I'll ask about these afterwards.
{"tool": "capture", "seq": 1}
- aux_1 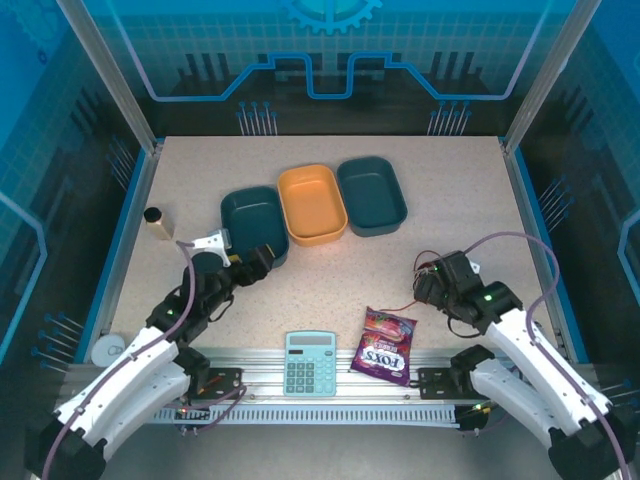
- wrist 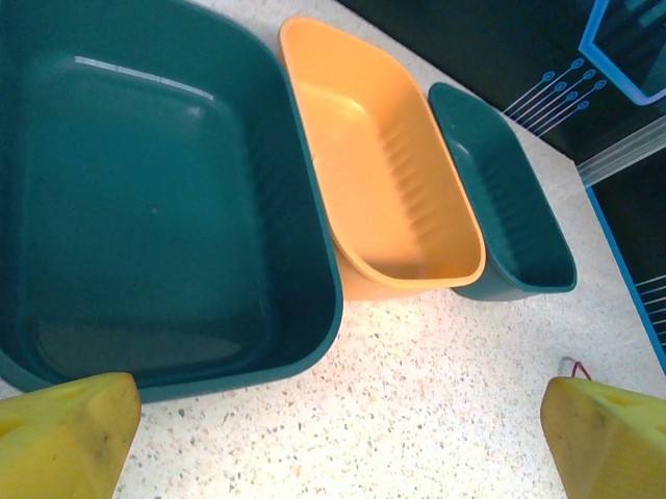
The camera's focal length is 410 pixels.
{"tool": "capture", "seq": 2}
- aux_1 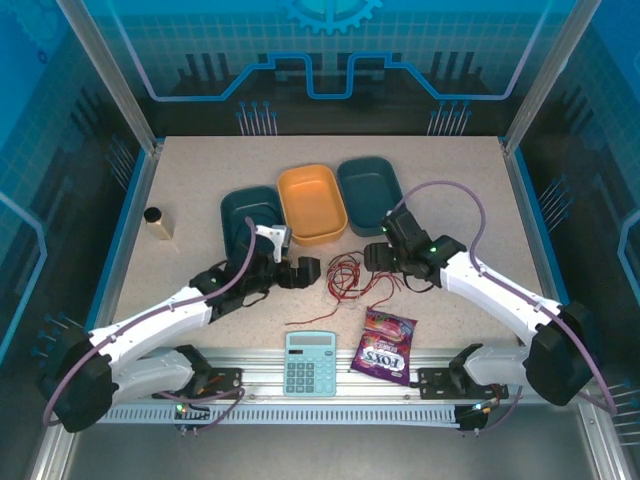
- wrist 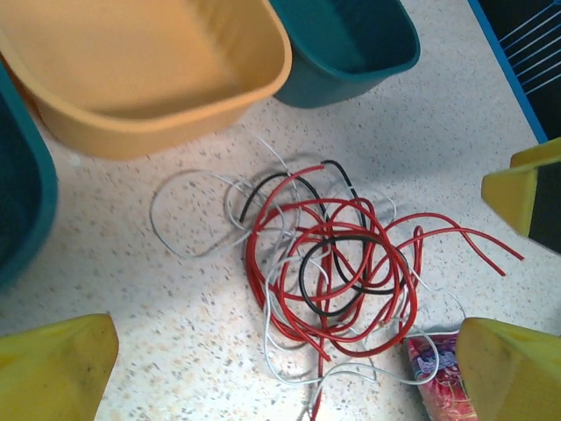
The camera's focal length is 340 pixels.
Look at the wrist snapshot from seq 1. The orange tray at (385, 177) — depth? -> about 40.9 cm
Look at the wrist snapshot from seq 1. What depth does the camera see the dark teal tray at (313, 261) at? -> about 24.1 cm
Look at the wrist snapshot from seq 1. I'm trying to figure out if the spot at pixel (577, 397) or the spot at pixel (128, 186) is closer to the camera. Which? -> the spot at pixel (577, 397)
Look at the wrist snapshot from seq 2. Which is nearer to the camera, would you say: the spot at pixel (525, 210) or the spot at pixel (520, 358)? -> the spot at pixel (520, 358)
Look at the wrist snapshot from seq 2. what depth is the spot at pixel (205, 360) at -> about 20.6 cm
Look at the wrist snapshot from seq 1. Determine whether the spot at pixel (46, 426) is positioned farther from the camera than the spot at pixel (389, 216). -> no
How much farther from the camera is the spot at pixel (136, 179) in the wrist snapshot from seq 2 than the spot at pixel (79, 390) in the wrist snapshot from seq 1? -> 14.0 cm
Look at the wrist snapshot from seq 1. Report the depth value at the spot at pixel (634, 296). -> about 71.3 cm
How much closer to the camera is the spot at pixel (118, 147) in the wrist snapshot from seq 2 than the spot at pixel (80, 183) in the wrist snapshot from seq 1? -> 4.5 cm
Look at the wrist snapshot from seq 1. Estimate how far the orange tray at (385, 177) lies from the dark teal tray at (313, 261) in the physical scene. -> about 19.6 cm
